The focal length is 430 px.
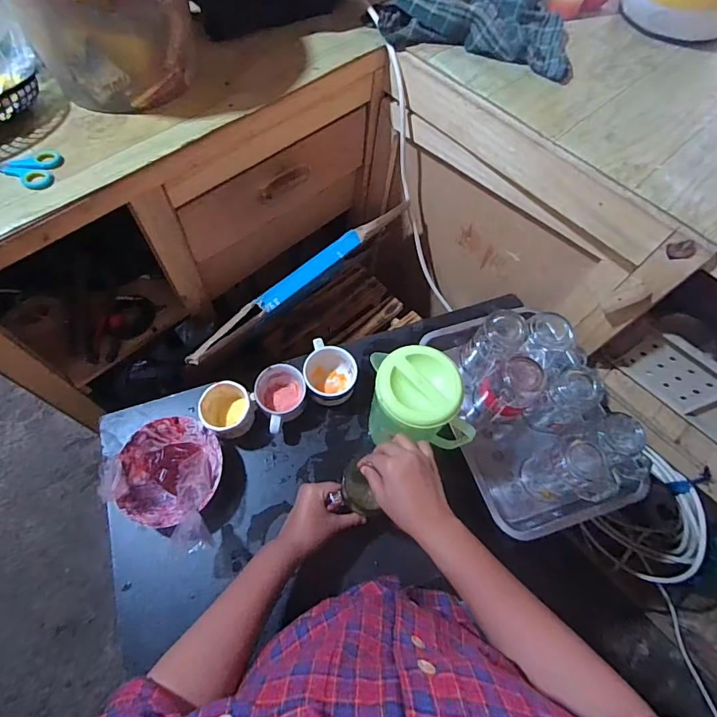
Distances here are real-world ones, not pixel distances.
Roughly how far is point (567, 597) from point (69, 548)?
1541mm

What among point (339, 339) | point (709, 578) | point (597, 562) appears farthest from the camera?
point (597, 562)

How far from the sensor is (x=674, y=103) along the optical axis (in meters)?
0.674

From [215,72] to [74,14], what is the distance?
19.0 cm

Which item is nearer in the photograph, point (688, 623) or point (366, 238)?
point (366, 238)

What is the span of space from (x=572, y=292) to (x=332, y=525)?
1.874 ft

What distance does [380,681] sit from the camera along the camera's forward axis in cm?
28.9

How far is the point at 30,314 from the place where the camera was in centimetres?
76.5

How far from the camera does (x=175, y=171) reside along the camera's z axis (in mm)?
585

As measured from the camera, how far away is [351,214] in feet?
3.511

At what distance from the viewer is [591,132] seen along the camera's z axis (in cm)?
63.6

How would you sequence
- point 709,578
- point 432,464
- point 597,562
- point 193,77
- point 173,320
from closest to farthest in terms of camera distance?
point 432,464 < point 193,77 < point 173,320 < point 709,578 < point 597,562

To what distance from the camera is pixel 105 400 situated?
0.817 m

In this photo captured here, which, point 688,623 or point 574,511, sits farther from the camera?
point 688,623

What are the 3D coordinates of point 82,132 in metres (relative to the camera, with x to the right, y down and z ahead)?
(-0.389, -0.320, 0.568)

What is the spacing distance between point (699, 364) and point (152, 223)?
2.916 feet

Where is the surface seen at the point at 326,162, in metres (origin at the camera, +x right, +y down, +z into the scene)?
(-0.064, -0.380, 0.815)

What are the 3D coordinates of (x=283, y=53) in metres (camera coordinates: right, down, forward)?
(-0.125, -0.503, 0.678)

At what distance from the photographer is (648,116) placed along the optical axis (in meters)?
0.657

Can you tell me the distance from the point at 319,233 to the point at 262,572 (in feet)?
2.601

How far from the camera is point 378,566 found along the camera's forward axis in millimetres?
662

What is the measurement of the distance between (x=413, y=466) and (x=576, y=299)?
1.594ft

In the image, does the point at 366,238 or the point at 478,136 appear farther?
the point at 366,238
